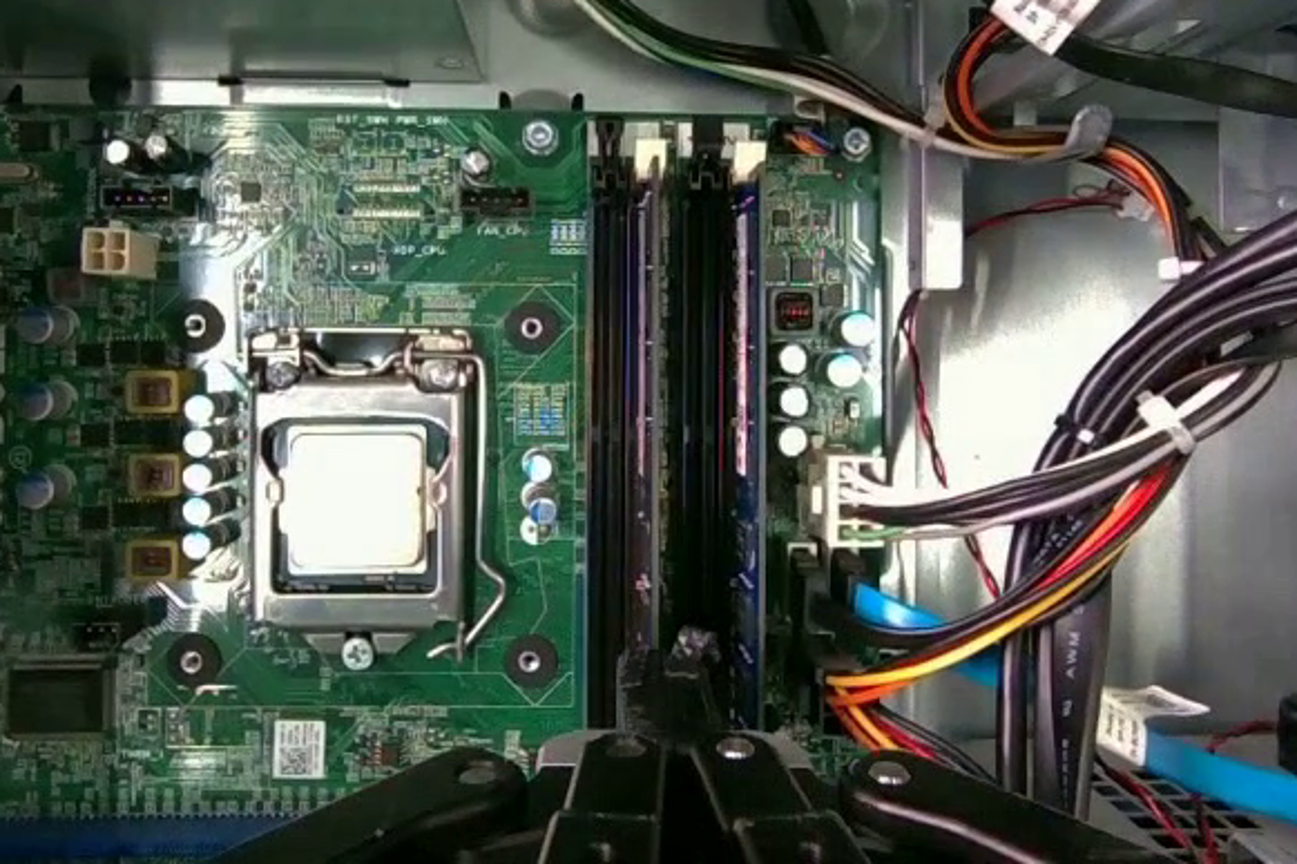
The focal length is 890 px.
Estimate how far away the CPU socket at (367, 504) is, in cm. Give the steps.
True size ≈ 6.6 cm
Edge pixels: (367, 331), (367, 632)
Size in pixels = 632 - 331 = 301 px
Distance = focal length · true size / size in pixels = 890 · 6.6 / 301 = 19.5 cm
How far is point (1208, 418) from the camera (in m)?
0.147
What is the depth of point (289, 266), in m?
0.199
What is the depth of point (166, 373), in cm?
19.0
